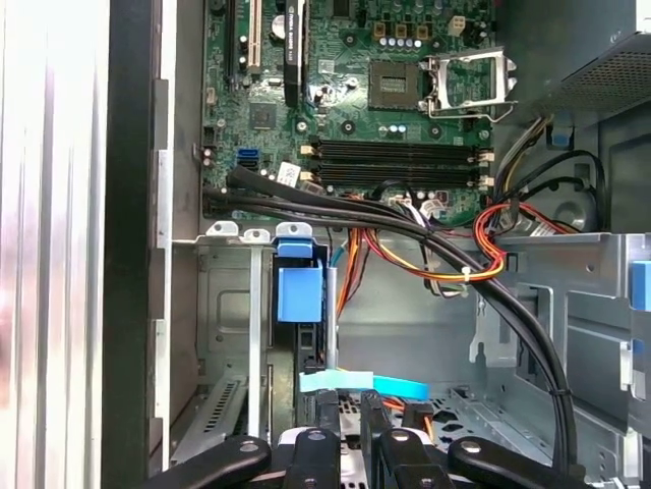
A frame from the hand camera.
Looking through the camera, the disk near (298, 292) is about 0.194 meters away.
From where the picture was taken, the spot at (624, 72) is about 0.255 meters away.
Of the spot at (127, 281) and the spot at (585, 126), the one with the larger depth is the spot at (585, 126).
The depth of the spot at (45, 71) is 0.338 meters.
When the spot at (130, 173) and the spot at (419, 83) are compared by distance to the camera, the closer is the spot at (130, 173).
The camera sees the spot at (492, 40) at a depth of 0.346 meters.
